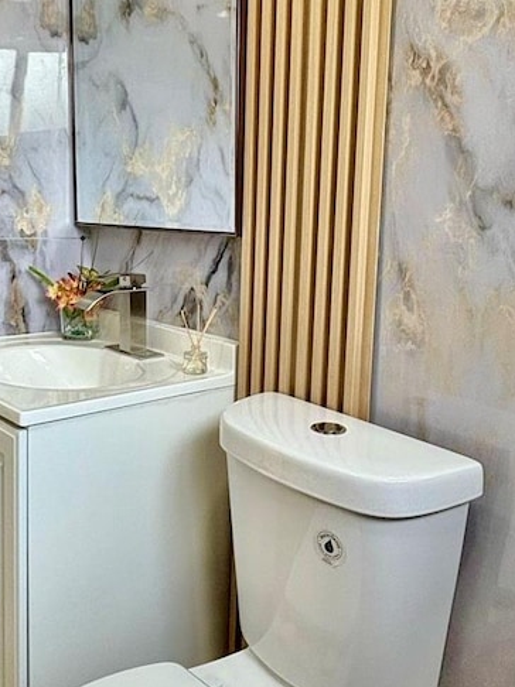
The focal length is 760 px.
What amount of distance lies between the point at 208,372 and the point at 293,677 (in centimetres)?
63

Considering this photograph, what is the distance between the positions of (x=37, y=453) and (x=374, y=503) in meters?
0.59

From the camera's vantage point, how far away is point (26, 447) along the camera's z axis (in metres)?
1.28

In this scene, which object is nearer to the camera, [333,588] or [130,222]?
[333,588]

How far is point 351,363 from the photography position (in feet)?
4.41

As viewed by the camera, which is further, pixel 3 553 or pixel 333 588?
pixel 3 553

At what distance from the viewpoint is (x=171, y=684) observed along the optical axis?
3.82ft

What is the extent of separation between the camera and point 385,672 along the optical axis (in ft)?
3.79

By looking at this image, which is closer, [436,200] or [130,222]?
[436,200]

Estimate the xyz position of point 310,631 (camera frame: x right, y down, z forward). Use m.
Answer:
(0.08, 0.44, 1.19)

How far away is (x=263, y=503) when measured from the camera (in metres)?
1.24

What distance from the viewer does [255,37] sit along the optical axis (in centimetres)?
147

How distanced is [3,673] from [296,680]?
0.57 m

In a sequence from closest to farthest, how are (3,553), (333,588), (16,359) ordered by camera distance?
1. (333,588)
2. (3,553)
3. (16,359)

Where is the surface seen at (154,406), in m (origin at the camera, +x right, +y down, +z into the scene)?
(-0.20, 0.12, 1.47)

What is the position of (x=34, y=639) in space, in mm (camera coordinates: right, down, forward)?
(-404, 536, 1370)

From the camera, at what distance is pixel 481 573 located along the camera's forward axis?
1.22 metres

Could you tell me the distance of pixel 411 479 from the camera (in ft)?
3.49

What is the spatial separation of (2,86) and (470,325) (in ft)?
4.21

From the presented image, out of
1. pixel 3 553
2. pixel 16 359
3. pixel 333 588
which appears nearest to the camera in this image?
pixel 333 588

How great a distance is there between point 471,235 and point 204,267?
2.31 feet

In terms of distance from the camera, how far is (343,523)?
1.11 m

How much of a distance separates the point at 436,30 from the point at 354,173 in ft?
0.85
